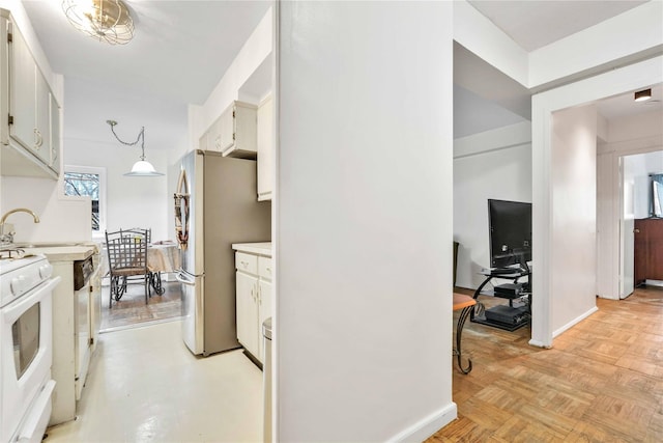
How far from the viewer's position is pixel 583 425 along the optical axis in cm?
163

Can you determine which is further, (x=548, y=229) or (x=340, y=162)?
(x=548, y=229)

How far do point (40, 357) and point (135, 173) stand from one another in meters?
3.60

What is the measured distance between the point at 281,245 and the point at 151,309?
141 inches

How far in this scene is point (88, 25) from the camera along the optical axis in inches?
84.1

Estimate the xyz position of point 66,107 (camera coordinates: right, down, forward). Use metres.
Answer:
(-3.21, -1.38, 3.74)

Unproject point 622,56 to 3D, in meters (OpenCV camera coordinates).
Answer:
(2.02, -1.15, 2.15)

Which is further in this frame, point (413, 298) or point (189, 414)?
point (189, 414)

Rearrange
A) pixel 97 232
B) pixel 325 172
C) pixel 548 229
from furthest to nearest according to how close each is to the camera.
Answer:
pixel 97 232, pixel 548 229, pixel 325 172

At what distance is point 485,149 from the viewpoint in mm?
4730

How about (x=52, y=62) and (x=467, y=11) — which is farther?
(x=52, y=62)

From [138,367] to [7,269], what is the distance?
1.47 meters

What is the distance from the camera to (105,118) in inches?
164

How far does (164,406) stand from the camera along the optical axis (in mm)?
1835

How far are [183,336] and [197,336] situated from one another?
43cm

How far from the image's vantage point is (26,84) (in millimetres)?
1824

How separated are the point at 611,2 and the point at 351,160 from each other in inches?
87.8

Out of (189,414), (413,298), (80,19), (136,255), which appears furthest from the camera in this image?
(136,255)

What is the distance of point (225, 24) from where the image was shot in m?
2.23

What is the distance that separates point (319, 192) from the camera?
3.87ft

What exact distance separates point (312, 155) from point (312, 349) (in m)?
0.73

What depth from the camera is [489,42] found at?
2166 mm

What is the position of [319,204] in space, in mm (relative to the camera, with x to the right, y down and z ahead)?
(-45, -63, 1177)
